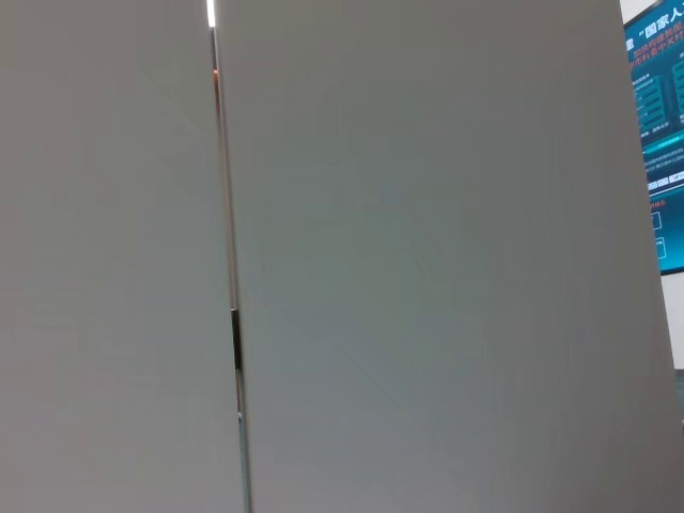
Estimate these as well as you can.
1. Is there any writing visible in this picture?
Yes, there is Chinese writing at the right edge.
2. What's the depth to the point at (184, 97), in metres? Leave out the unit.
0.44
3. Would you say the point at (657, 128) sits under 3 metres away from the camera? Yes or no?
No.
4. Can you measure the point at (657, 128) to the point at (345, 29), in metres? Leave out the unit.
4.66
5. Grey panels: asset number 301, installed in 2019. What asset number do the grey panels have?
The grey panels have asset number 301.
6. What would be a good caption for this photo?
Two plain grey panels with a narrow gap between them.
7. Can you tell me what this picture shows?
Flat grey panels fill most of the view, split by a thin, slightly slanted gap, with part of a blue display or poster bearing Chinese text on a white wall at the upper right.
